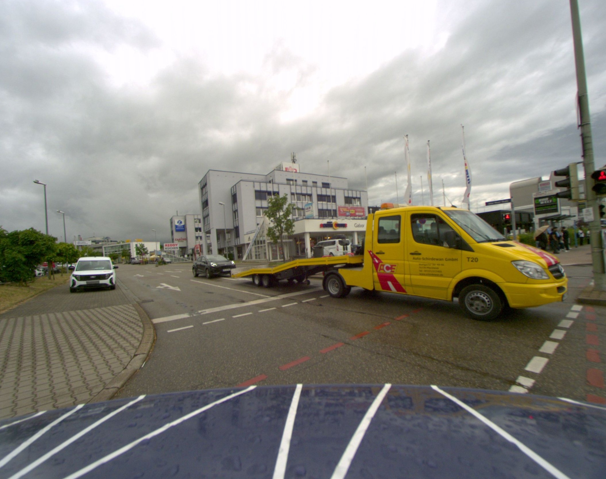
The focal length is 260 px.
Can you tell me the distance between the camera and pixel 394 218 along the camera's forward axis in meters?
6.01

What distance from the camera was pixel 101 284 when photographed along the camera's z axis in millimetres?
12635

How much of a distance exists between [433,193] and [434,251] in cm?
2014

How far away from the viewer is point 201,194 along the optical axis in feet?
181

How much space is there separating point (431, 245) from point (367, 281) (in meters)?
1.88

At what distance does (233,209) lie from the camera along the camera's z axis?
1950 inches

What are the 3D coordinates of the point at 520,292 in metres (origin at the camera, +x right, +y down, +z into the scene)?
(3.54, 0.86, 4.26)

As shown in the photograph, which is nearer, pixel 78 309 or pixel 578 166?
pixel 578 166

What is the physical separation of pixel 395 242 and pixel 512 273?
2.14 metres

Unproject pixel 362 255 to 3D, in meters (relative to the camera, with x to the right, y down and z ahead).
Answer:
(1.51, 0.40, 6.65)

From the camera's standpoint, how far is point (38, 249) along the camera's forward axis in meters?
12.9

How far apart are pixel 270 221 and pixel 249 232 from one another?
15997 millimetres

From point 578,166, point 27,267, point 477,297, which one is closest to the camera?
point 477,297

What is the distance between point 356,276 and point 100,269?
15.0 meters

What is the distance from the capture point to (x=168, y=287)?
14.1 meters

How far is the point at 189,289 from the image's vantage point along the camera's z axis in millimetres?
12629

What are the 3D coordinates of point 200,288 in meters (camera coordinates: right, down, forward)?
(-5.12, 2.43, 12.93)

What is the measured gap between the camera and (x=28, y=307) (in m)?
9.34

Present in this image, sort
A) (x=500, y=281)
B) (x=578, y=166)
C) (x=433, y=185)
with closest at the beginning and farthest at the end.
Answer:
(x=500, y=281)
(x=578, y=166)
(x=433, y=185)

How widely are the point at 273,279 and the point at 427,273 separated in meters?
6.05

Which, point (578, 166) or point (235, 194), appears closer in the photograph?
point (578, 166)

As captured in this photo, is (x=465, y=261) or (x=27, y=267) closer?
(x=465, y=261)

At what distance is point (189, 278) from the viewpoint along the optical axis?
60.2 ft
